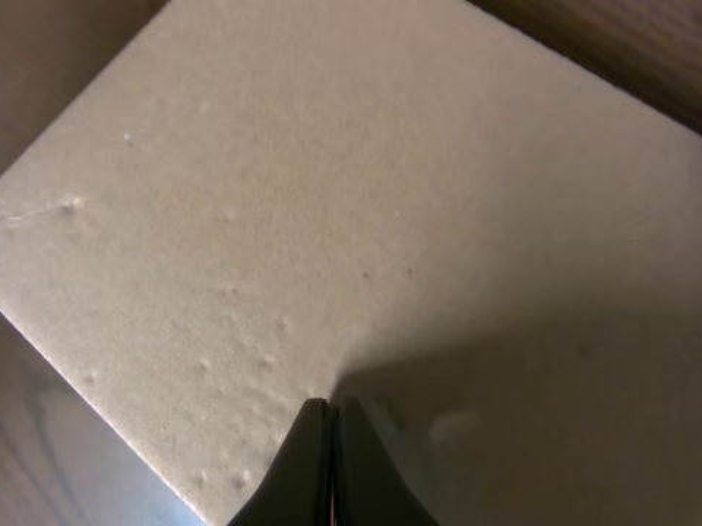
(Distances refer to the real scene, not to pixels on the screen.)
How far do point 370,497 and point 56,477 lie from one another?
280mm

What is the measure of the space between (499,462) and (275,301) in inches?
2.22

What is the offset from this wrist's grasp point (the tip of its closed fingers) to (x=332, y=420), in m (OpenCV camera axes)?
(0.001, -0.004, -0.003)

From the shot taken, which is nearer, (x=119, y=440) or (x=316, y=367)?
(x=316, y=367)

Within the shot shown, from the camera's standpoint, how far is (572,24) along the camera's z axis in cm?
20.9

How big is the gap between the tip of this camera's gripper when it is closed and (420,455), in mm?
19

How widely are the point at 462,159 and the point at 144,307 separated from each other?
0.081m

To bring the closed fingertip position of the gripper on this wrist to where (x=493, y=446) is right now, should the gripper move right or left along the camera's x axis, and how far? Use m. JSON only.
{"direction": "right", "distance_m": 0.033}

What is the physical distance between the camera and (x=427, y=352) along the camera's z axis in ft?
0.330

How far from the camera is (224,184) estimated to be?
112mm

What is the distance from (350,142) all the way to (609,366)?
7.4cm

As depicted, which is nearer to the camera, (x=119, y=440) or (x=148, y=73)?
(x=148, y=73)

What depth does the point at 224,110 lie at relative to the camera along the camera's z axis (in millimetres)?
117

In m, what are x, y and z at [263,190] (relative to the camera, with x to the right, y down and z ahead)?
(-0.021, -0.017, 0.111)

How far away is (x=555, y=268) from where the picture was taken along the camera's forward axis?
0.338 feet

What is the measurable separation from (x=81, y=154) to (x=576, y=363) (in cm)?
12.5

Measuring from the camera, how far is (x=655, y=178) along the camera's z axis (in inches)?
4.16

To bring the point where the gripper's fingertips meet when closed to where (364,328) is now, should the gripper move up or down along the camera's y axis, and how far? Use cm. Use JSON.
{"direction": "up", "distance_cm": 2.0}

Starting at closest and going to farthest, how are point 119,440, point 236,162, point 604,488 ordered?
point 604,488 → point 236,162 → point 119,440

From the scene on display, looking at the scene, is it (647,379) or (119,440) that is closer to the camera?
(647,379)

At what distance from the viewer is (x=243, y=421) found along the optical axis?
0.333 ft

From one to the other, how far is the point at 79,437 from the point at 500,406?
0.254m

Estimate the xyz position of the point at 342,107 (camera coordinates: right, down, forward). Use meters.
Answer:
(-0.002, -0.038, 0.115)

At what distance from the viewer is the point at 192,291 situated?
0.350 ft

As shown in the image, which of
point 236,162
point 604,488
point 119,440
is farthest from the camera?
point 119,440

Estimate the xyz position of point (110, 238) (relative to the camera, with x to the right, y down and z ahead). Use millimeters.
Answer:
(-58, -6, 111)

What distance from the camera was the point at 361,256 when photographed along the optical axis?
10.6 cm
